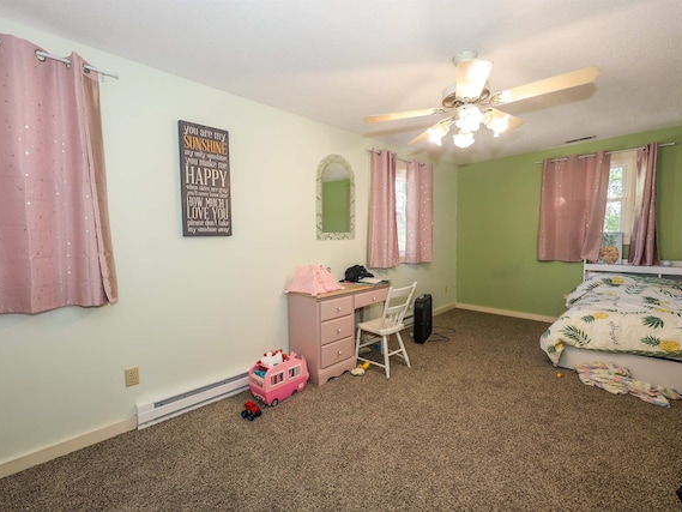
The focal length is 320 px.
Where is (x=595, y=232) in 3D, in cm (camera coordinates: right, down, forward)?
(302, -29, 382)

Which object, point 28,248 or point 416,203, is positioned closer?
point 28,248

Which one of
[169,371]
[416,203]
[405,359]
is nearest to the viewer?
[169,371]

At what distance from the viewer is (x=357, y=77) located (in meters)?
2.17

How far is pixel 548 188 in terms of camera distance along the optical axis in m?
4.16

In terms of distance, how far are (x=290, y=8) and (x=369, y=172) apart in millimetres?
2158

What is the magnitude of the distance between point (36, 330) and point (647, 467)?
3.27 meters

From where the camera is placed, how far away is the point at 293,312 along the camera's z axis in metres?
2.80

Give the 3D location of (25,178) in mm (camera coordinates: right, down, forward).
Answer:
(-1556, -384, 1574)

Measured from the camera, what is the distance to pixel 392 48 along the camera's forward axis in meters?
1.84

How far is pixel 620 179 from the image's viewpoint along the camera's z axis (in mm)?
3747

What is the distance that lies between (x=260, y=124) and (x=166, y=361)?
6.30ft

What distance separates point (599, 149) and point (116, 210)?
4933 millimetres

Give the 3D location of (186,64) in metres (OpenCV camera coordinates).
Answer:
(-0.98, -1.21, 2.01)

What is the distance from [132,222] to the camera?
2.00 m

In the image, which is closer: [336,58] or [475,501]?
[475,501]

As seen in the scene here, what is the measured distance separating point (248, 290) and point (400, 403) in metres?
1.44

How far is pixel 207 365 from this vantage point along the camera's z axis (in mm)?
2390

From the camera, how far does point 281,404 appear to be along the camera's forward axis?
230 cm

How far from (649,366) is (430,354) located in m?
1.66

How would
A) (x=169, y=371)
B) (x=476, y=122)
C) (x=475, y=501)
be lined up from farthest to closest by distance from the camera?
(x=169, y=371), (x=476, y=122), (x=475, y=501)

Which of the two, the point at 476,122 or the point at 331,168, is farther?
the point at 331,168

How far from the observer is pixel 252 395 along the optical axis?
8.05 feet
